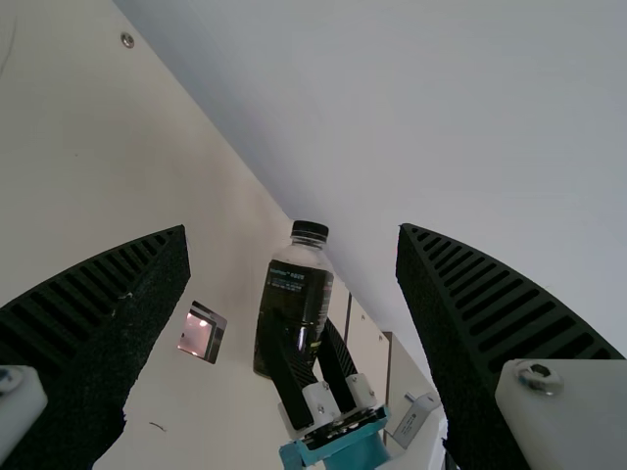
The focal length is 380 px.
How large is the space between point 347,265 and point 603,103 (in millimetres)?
476

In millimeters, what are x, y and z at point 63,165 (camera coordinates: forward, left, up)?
(292, 193, 49)

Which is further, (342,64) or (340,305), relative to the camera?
(340,305)

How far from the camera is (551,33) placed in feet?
1.150

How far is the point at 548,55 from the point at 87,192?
43.7 cm

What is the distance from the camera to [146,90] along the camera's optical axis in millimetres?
368

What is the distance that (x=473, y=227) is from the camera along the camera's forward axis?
58.2 cm

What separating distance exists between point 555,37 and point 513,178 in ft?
0.603

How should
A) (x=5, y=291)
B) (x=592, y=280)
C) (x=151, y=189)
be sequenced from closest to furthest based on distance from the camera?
(x=5, y=291), (x=151, y=189), (x=592, y=280)

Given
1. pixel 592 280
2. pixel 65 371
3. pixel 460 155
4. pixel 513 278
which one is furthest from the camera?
pixel 592 280

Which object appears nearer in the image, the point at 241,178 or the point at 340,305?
the point at 241,178

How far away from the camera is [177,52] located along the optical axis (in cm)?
42.2

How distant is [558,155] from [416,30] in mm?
236

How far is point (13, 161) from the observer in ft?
0.859

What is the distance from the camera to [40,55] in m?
0.283

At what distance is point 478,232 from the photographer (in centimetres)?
58.9

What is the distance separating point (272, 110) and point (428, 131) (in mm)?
192

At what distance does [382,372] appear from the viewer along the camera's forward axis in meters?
0.947

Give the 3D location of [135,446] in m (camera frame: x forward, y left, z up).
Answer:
(0.327, 0.154, -0.188)

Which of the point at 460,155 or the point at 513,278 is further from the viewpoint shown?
the point at 460,155

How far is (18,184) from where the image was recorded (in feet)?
0.863

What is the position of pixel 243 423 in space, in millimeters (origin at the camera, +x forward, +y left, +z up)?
(458, 85, -235)

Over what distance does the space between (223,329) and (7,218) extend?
9.68 inches
